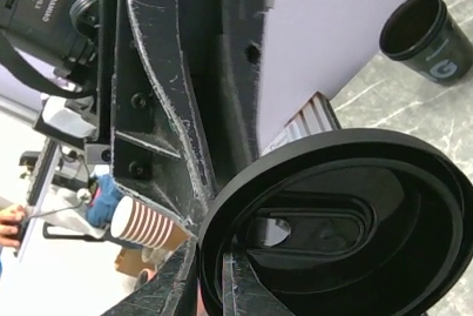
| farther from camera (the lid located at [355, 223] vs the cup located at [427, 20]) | The cup |
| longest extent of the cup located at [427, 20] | 5 inches |
